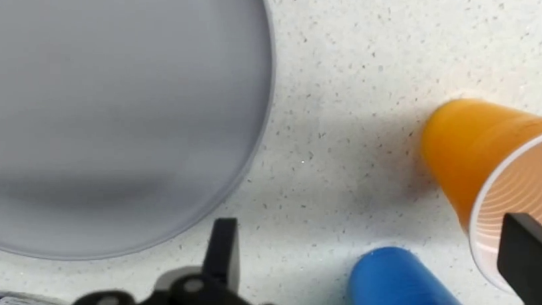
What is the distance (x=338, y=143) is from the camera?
1.092ft

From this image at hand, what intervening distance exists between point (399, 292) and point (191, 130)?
16.8 cm

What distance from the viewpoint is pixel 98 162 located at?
323 mm

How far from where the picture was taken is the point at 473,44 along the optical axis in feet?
1.032

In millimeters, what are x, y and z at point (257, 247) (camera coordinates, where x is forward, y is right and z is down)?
(357, -10, 70)

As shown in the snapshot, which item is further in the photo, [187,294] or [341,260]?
[341,260]

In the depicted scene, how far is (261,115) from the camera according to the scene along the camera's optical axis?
1.040ft

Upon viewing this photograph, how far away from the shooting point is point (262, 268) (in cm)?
36.4

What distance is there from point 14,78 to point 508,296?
1.291 ft

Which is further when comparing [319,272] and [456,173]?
[319,272]

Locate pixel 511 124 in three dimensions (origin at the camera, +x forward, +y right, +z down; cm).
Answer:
(24.8, 12.2, -1.4)

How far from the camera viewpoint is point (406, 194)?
0.349 meters

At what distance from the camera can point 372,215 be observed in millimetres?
354

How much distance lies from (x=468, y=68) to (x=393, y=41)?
0.179ft

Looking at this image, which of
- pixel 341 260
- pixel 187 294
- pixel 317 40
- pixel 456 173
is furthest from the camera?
pixel 341 260

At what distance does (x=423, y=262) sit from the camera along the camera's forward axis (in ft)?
1.213

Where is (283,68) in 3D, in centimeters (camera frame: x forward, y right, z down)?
(31.3, 0.8, -5.3)

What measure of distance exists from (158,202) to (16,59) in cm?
12.2

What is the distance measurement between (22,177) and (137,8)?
5.34 inches

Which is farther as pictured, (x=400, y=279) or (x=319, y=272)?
(x=319, y=272)

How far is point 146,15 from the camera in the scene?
0.295 m

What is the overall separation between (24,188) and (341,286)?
0.238 m

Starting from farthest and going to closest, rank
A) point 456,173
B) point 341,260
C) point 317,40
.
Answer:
point 341,260, point 317,40, point 456,173
